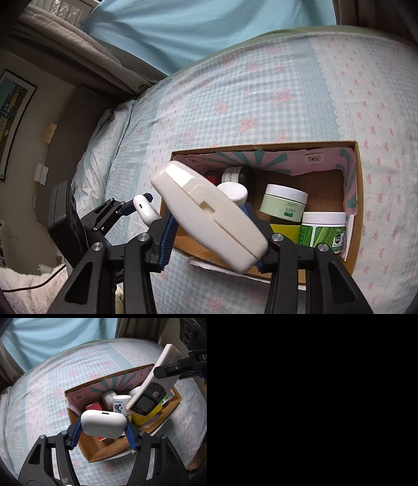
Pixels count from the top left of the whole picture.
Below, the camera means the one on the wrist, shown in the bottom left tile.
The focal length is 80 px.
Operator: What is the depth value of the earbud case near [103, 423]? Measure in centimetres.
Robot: Around 8.7 centimetres
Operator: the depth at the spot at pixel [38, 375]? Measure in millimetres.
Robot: Around 362 millimetres
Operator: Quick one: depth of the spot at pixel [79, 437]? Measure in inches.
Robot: Around 3.4 inches
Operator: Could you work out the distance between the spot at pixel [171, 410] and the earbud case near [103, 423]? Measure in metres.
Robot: Around 0.195 metres
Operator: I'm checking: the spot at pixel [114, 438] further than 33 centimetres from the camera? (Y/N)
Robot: N
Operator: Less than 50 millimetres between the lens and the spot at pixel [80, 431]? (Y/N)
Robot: N
